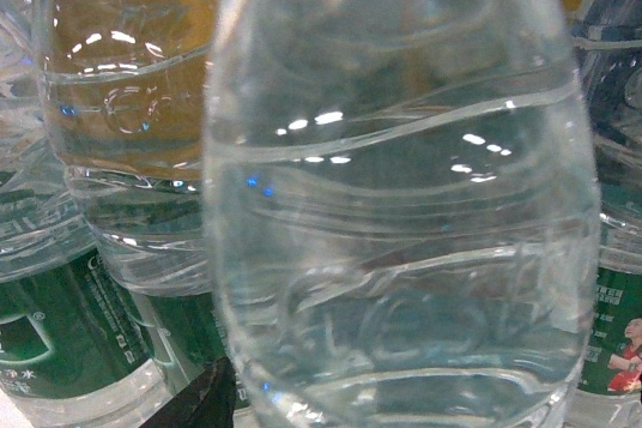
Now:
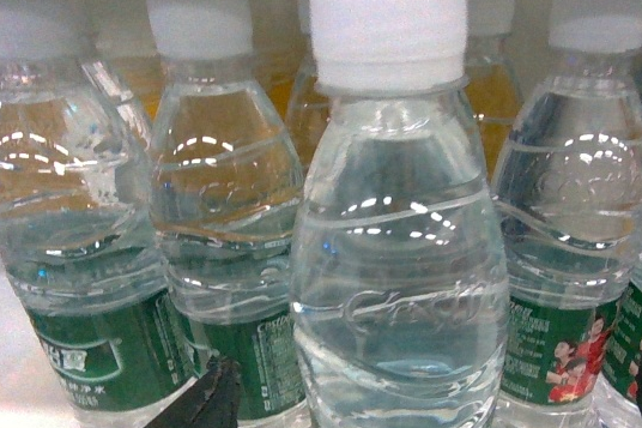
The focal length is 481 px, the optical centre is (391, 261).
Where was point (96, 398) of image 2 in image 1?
[27, 384]
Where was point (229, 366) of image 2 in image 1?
on the gripper
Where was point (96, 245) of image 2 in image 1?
out of view
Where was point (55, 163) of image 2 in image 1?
out of view
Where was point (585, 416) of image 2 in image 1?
out of view
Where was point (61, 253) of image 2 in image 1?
out of view
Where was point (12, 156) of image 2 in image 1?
out of view
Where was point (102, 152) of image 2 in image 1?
out of view
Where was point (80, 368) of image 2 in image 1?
out of view
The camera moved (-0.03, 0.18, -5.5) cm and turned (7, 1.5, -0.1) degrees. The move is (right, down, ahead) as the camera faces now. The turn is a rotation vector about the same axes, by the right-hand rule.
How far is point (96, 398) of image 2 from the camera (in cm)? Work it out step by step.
Same point in image 1: (27, 384)
Lens distortion: small
With the camera's turn undone = (27, 384) rotated by (-7, -1.5, 0.1) degrees = (-9, 452)
Shift in x = -9 - 96 = -105 px
Pixels from centre = -9 - 391 = -400 px
Depth = (focal length · move right - pixels from centre · move ahead) / shift = (481 · (-0.03) - (-400) · (-5.5)) / (-105) = (-14.43 - 2200) / (-105) = -2214.43 / (-105) = 21.1 cm
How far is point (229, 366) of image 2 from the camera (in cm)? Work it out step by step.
Same point in image 1: it moves with the camera, so can't triangulate
Estimated depth ≈ 9.5 cm
